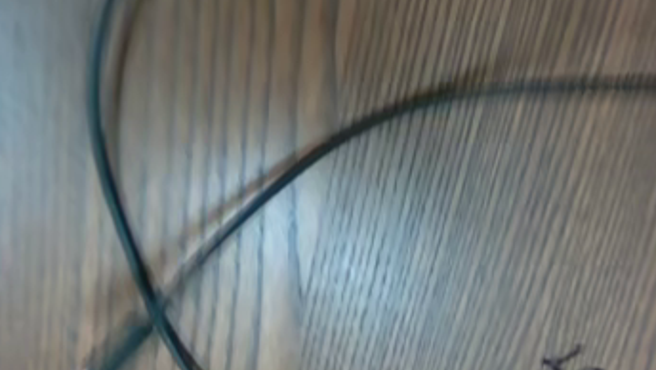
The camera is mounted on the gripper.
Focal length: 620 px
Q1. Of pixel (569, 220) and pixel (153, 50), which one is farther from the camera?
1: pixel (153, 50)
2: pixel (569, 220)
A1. 2

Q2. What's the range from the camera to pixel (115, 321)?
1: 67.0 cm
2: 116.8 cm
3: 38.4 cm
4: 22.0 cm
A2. 4

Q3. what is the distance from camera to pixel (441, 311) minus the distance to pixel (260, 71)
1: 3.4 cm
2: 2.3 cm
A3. 1

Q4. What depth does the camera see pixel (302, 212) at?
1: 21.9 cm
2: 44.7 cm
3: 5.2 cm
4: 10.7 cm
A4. 1

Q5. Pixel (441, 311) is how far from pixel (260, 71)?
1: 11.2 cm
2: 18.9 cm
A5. 1

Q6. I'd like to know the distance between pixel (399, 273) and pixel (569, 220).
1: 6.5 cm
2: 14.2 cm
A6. 1

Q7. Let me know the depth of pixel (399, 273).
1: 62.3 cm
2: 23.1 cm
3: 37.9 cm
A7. 2

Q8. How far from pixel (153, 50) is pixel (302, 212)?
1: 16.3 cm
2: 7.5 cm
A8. 2

